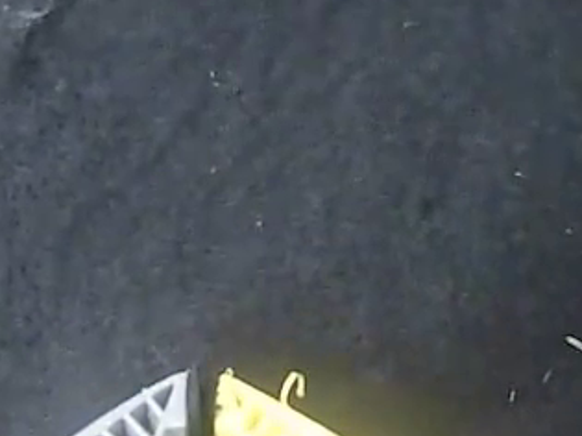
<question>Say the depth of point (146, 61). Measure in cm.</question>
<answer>14.6 cm.</answer>
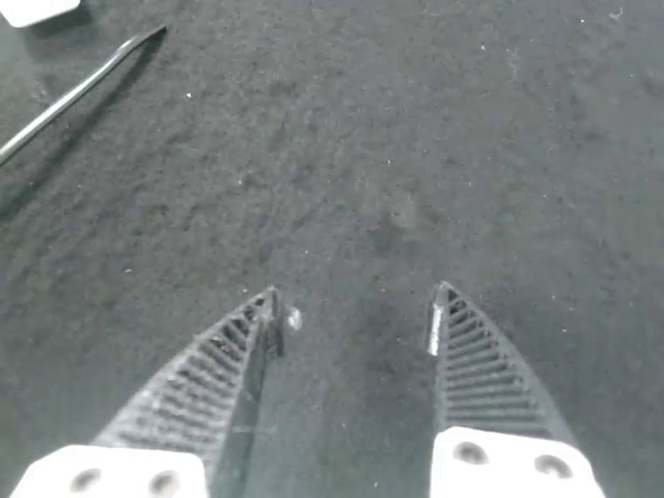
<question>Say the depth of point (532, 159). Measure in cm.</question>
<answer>18.5 cm.</answer>
